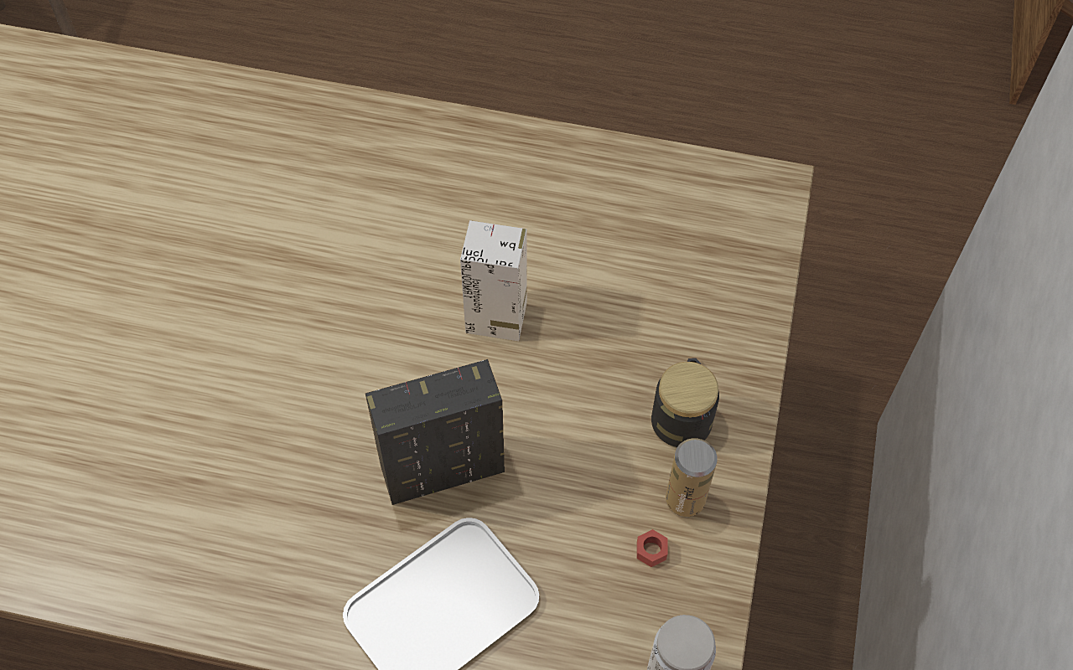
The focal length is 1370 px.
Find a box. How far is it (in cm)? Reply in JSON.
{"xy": [438, 430], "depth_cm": 167.4}
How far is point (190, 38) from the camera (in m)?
3.261
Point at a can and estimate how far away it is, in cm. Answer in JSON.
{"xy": [691, 476], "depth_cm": 169.7}
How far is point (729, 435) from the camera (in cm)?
186.9
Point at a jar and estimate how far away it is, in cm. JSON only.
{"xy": [685, 403], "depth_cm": 177.7}
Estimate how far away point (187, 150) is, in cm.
211.0
